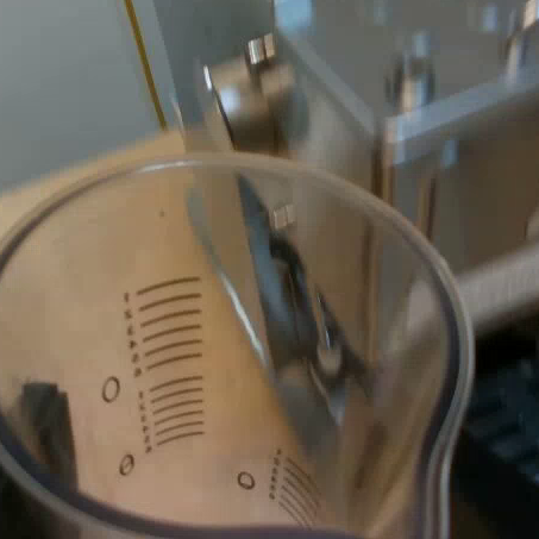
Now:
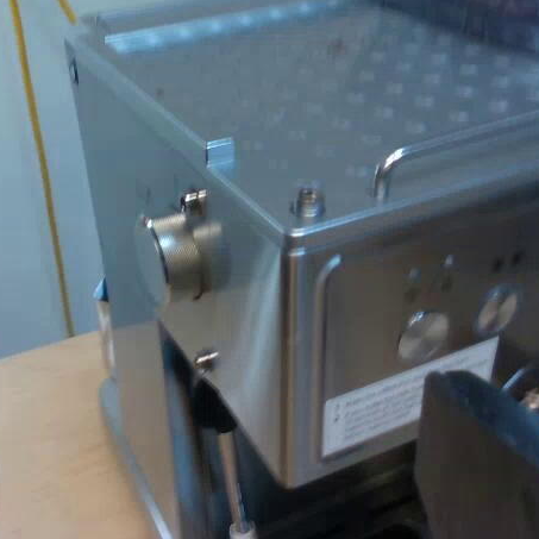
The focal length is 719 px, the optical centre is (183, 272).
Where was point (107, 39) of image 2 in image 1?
out of view
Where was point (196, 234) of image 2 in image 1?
[263, 83]
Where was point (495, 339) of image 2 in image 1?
out of view
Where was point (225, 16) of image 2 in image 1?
out of view
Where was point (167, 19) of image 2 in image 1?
out of view
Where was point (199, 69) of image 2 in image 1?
out of view
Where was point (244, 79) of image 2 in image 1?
out of view
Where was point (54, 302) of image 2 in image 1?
[137, 78]
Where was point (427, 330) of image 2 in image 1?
out of view
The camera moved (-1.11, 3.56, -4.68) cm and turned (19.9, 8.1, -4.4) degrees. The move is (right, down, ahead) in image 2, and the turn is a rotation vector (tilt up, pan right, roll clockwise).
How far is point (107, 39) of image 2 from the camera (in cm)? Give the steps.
Same point in image 1: out of view, so can't triangulate
Depth by eye ≈ 35.1 cm
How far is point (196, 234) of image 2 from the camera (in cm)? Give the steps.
Same point in image 1: (263, 83)
Lens distortion: small
With the camera's turn undone = (263, 83) rotated by (-19.9, -8.1, 4.4) degrees = (164, 340)
Disparity in y = 340 − 234 = 106 px
Pixels from centre = 340 − 272 = 68 px
Depth = (focal length × move down − pixels from centre × move ahead) ÷ disparity = (719 × 3.56 − 68 × (-4.68)) ÷ 106 = (2559.64 − (-318.24)) ÷ 106 = 2877.88 ÷ 106 = 27.1 cm
